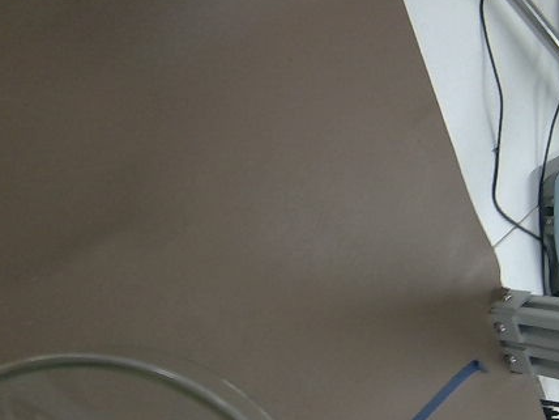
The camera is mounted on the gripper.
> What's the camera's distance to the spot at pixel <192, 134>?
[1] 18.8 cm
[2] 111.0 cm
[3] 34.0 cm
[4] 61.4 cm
3
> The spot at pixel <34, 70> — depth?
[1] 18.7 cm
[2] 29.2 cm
2
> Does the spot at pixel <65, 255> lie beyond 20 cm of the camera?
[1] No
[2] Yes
2
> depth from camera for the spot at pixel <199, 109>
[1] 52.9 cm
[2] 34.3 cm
2
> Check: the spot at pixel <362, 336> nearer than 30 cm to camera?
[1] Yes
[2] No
2
